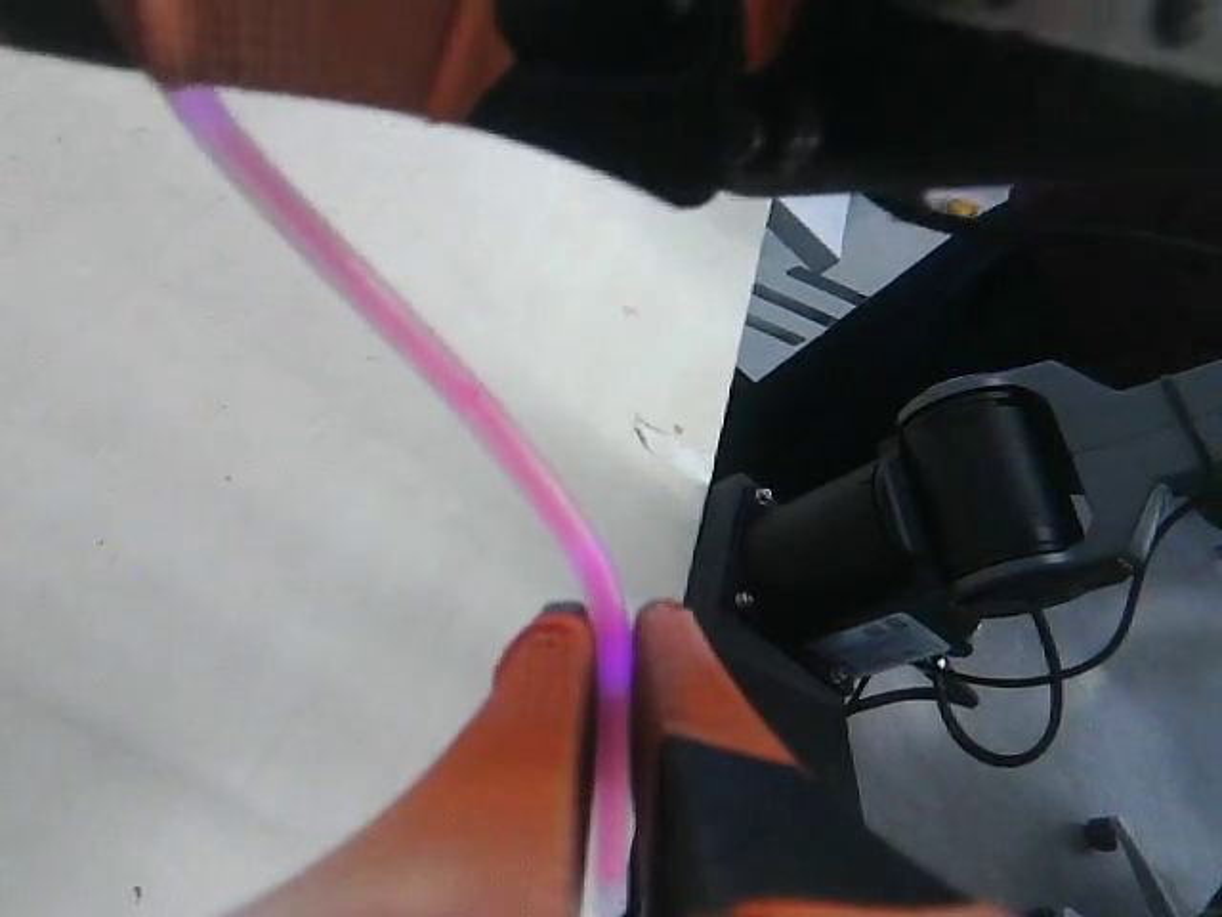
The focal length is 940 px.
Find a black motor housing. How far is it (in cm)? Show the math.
Position in the image: (957, 518)
Opposite edges: (967, 394), (1022, 559)
Size in the image = sqrt((1022 - 967)**2 + (559 - 394)**2) = 174 px
Real size ~ 7.2 cm
Distance = focal length * real size / size in the image = 940 * 7.2 / 174 = 38.9 cm
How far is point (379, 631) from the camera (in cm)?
36.7
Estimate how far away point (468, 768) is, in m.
0.077
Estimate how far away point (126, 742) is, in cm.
29.6
